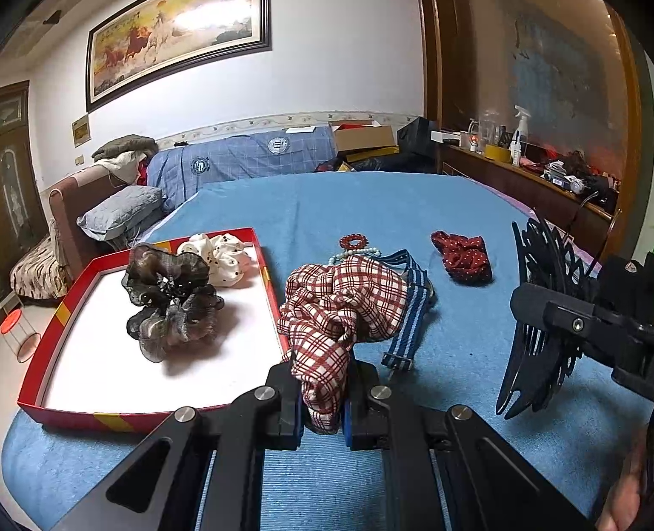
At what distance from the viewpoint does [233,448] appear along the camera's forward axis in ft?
0.166

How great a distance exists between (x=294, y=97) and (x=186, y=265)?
1.906m

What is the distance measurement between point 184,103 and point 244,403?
230.9cm

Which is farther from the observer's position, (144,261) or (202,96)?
(202,96)

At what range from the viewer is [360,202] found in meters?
0.527

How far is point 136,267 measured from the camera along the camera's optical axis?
18.4 centimetres

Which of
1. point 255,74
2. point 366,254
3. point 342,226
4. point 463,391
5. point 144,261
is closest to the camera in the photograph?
point 463,391

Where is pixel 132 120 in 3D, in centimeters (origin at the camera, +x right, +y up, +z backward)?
(-169.4, 130.0, -156.5)

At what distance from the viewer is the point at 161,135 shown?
1.690 m

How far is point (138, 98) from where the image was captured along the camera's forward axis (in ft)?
4.807

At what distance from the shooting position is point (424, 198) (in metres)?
0.554

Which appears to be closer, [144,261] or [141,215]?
[144,261]

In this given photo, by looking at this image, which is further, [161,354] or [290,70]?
[290,70]

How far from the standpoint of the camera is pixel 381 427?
66 mm

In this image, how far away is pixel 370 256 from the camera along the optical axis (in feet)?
1.086

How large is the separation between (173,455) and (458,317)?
0.842 ft

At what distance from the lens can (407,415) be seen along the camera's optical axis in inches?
2.54

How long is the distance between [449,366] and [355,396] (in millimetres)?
147

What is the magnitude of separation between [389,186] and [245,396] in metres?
0.633

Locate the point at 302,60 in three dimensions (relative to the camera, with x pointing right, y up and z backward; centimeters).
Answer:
(-17.0, 151.3, -148.6)

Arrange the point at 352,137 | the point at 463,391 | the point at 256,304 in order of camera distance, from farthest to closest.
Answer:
the point at 352,137 → the point at 256,304 → the point at 463,391

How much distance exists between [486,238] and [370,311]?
38.5cm

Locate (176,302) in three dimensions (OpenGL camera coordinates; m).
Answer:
(-0.129, -0.031, -0.198)
